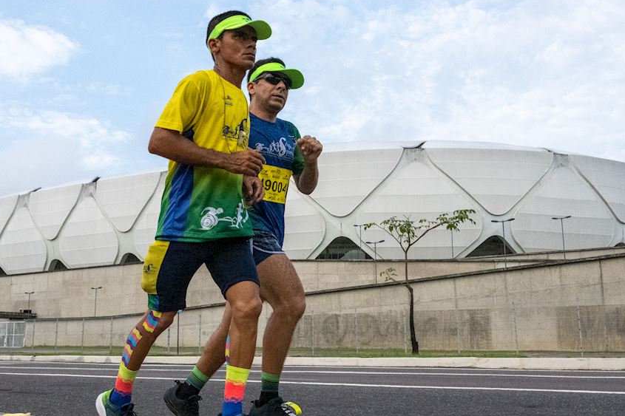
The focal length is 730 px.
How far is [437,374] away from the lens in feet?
33.7

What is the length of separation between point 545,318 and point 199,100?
78.6ft

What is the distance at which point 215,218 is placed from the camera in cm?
327

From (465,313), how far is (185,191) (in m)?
23.9

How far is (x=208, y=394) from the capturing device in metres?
6.36

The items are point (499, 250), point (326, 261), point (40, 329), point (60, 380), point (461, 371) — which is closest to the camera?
point (60, 380)

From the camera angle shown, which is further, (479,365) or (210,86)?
(479,365)

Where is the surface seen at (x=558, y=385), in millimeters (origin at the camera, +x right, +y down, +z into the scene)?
(2406, 1752, 7417)

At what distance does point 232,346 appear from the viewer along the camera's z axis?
344 cm

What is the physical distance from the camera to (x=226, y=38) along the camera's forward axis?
11.8 ft

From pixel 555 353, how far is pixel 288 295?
812 inches

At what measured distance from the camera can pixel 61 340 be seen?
3540cm

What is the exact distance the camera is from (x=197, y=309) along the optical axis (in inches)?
1306

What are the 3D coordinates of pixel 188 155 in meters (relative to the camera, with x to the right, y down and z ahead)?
(-0.56, -0.23, 3.23)

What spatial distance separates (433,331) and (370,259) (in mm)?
26075

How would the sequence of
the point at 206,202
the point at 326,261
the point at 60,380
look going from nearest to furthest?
the point at 206,202 < the point at 60,380 < the point at 326,261

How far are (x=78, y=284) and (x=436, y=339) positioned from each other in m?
33.6

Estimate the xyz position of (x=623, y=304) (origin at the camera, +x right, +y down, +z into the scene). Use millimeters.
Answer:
(10411, 3265, 25531)

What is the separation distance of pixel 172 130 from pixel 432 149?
54488 mm

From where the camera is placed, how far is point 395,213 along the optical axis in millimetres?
55382

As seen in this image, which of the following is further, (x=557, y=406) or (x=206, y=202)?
(x=557, y=406)

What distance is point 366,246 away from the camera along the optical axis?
55.7 metres

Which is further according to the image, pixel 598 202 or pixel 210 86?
pixel 598 202
